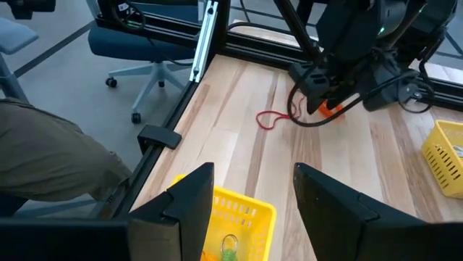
Question: Should the jaws be shifted right to match up with the yellow basket at (x=444, y=160)?
A. No B. Yes
Answer: B

Question: Along the approach vector, what's the offset from the TCP to the yellow basket at (x=444, y=160)?
A. 20.9 centimeters B. 64.8 centimeters C. 36.8 centimeters D. 114.2 centimeters
Answer: A

